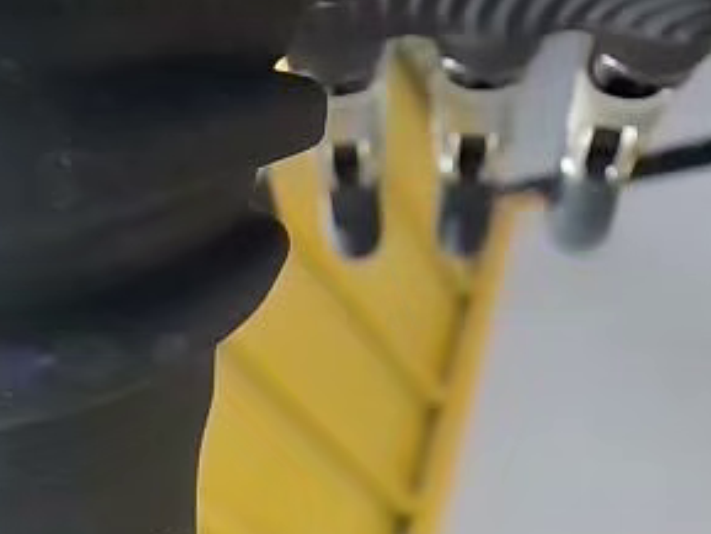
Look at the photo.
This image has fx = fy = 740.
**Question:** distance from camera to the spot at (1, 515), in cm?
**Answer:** 7 cm

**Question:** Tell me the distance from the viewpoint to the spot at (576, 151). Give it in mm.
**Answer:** 153 mm

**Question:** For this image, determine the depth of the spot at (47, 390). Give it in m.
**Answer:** 0.06 m

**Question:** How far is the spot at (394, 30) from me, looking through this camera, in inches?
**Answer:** 4 in

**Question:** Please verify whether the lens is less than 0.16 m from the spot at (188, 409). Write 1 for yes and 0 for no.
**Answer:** 1

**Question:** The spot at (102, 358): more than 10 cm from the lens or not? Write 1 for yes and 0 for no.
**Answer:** 0

